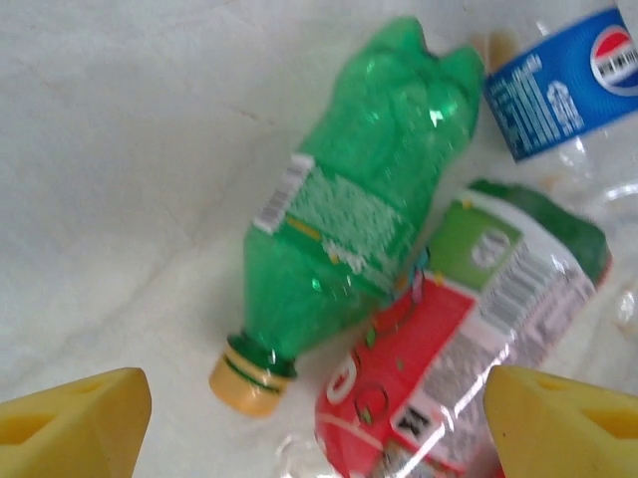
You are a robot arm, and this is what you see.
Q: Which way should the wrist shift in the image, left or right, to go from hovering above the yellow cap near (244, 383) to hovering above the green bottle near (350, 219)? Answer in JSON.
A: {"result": "right"}
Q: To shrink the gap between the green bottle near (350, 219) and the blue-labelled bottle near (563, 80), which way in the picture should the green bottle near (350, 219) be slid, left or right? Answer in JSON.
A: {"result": "right"}
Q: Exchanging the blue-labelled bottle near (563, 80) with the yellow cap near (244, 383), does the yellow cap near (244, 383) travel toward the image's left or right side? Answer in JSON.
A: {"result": "right"}
